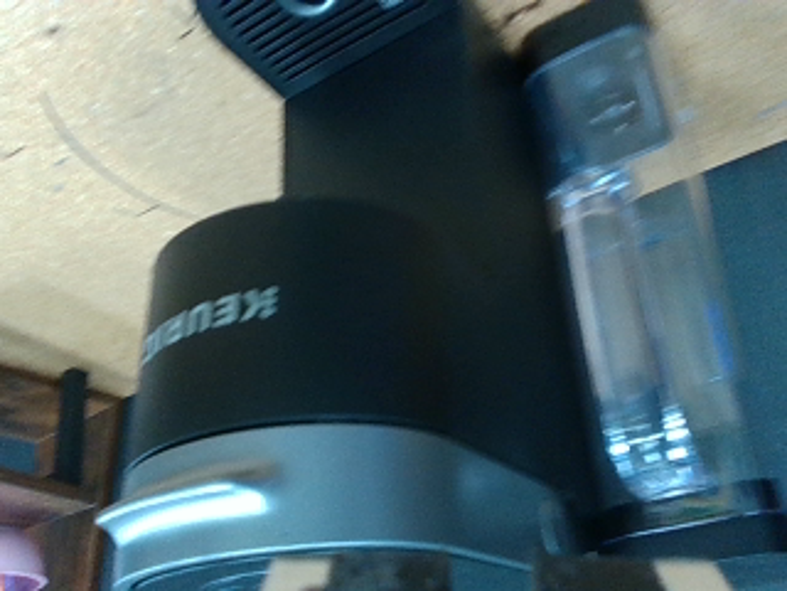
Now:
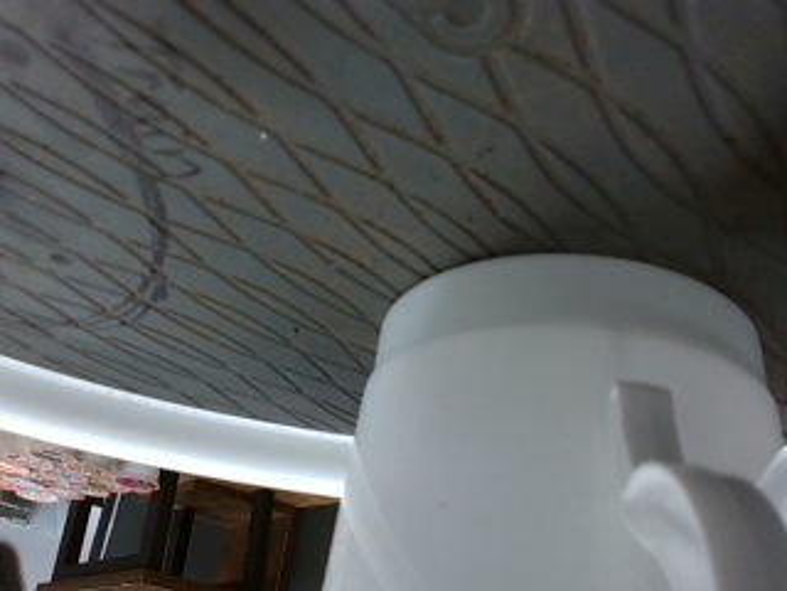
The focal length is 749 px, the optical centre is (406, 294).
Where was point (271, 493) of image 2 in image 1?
[84, 376]
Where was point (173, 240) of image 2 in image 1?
out of view
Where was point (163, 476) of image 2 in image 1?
out of view
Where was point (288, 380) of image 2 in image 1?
out of view
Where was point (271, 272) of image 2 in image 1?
out of view
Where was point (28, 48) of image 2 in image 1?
out of view
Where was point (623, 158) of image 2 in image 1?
out of view
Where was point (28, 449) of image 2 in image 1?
out of view
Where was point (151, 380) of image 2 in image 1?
out of view
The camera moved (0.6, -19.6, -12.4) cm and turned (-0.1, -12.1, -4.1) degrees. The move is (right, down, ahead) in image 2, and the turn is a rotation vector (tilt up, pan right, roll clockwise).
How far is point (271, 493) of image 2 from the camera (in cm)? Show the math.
Same point in image 1: (84, 376)
Lens distortion: small
Without the rotation = (84, 376) rotated by (0.1, 12.1, 4.1) degrees = (254, 353)
Shift in y = 353 − 493 = -140 px
Pixels from centre = 353 − 294 = 59 px
Depth = (focal length × move down − pixels from centre × move ahead) / shift = (749 × (-19.6) − 59 × (-12.4)) / (-140) = (-14680.4 − (-731.6)) / (-140) = -13948.8 / (-140) = 99.6 cm
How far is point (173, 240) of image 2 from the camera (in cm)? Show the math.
Same point in image 1: out of view, so can't triangulate
Estimated depth ≈ 11.6 cm
